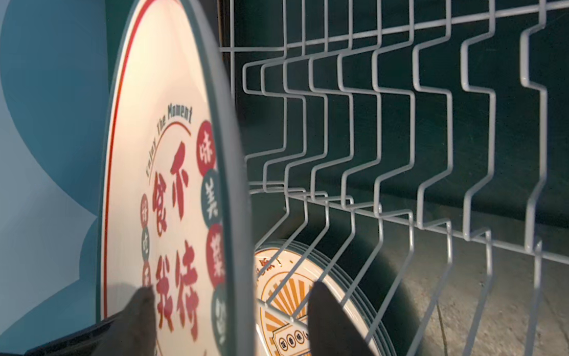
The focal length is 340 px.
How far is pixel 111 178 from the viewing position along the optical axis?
21.0 cm

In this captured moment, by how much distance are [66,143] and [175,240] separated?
2.361 feet

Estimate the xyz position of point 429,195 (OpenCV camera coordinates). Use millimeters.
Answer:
(114, 10, 315)

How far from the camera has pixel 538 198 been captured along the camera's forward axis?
10.68 inches

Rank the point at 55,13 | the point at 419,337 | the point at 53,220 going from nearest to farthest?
the point at 419,337 < the point at 55,13 < the point at 53,220

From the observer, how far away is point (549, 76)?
249 millimetres

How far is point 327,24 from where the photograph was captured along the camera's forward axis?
1.076ft

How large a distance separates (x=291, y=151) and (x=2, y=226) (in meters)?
0.630

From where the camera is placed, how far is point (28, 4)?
58.6 centimetres

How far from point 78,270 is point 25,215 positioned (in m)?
0.173

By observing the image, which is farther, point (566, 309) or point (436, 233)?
point (436, 233)

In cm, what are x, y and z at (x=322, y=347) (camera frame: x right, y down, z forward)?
(0.8, 3.6, 9.3)

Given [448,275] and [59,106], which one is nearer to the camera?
[448,275]

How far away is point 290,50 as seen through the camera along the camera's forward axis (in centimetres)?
36.5

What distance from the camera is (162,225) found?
0.477 feet

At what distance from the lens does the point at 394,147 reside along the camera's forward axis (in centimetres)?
32.3

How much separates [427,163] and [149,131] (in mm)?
233

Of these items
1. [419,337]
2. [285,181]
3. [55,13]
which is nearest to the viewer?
[419,337]

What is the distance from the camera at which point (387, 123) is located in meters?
0.321

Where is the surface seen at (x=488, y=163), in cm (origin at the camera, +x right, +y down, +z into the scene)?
(14.2, -1.3, 27.9)

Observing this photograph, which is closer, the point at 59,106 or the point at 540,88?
the point at 540,88

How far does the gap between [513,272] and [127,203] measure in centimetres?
27.1

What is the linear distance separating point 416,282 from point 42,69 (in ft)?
2.442
